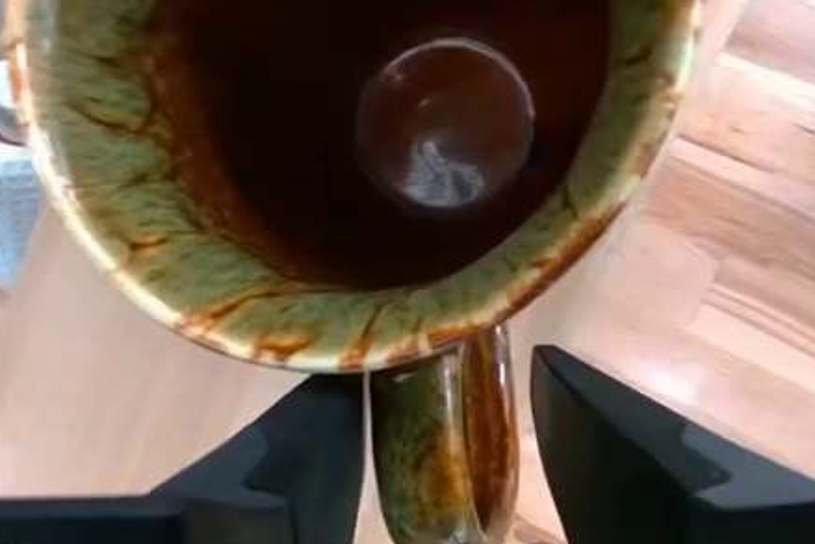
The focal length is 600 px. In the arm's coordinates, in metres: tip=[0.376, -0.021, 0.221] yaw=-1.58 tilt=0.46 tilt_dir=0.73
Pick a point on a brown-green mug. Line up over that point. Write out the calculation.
Brown-green mug: pixel (349, 119)
Spot straight below the gripper: (459, 370)
Offset right in the picture ≈ -0.032 m
Offset up in the picture ≈ 0.053 m
Picture right, in the arm's axes = (cos(yaw), sin(yaw)) = (cos(-1.58), sin(-1.58)) = (-0.009, -1.000)
Picture up, in the arm's axes = (-sin(yaw), cos(yaw)) = (1.000, -0.009)
Move = offset right × picture right + offset up × picture up = -0.032 × (-0.009, -1.000) + 0.053 × (1.000, -0.009) = (0.053, 0.032) m
Goal = tip + move = (0.376, -0.021) + (0.053, 0.032) = (0.429, 0.011) m
Length of the move = √(0.053² + 0.032²) = 0.062 m
Lined up to begin with (within 0.02 m)? 0.062 ≥ 0.02, so no
